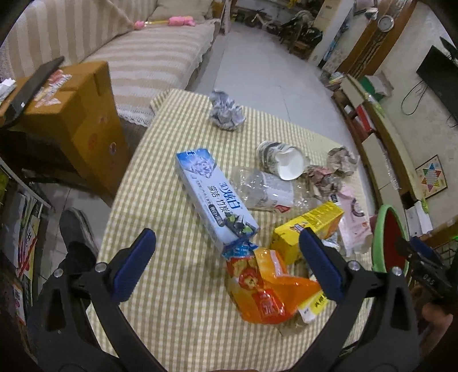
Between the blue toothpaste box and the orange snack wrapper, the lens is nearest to the orange snack wrapper.
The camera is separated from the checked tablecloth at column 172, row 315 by 16.6 cm.
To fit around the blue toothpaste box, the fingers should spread 5.1 cm.
